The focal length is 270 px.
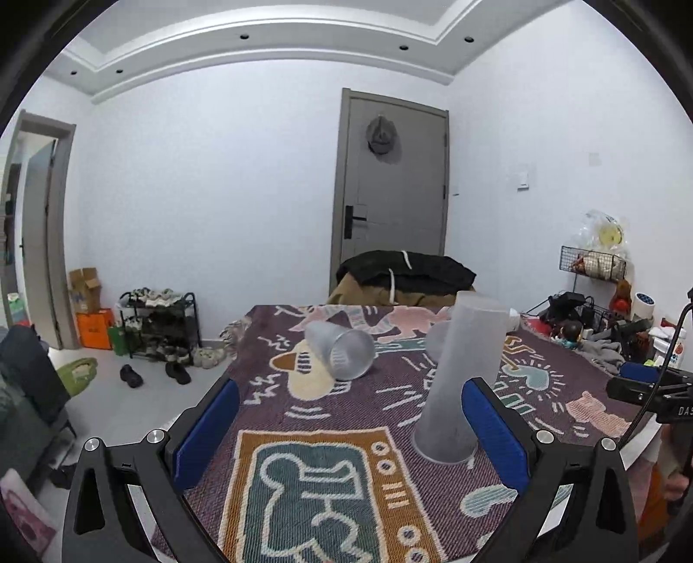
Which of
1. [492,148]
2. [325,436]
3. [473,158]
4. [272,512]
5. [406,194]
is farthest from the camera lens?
[406,194]

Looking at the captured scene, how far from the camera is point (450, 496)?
19.8cm

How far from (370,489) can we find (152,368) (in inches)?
76.93

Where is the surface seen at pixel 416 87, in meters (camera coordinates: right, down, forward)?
(0.535, -1.704, 1.570)

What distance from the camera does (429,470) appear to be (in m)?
0.234

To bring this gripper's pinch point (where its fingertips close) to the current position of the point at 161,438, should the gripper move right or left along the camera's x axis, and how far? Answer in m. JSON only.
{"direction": "left", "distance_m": 0.059}

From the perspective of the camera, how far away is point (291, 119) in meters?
1.534

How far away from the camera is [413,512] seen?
18.1 centimetres

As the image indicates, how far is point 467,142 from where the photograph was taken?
149.6 cm

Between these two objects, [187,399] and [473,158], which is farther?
[473,158]

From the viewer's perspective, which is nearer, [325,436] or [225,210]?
[325,436]

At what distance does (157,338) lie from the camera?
5.230ft

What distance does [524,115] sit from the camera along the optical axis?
0.923 m

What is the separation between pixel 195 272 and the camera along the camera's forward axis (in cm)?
171.0

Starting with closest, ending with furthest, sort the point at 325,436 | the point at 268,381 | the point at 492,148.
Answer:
the point at 325,436
the point at 268,381
the point at 492,148

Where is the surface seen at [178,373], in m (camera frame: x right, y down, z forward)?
(-1.109, 0.469, 1.437)

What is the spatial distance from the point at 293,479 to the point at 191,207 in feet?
6.313

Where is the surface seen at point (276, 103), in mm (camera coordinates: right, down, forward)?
(-518, -1413, 1475)

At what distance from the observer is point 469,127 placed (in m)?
1.447

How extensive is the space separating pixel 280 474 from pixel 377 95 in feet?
7.187

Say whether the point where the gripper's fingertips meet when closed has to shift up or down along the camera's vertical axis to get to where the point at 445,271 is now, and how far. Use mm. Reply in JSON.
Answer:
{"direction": "up", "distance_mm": 138}

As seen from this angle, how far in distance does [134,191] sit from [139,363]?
132.3cm

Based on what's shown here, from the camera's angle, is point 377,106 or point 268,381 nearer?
point 268,381

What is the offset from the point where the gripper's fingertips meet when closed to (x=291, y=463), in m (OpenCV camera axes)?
(-0.060, 0.135, 0.108)

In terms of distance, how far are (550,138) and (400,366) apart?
4.191ft

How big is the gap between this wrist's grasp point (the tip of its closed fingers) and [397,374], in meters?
0.330

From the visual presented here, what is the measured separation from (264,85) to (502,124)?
5.394 feet
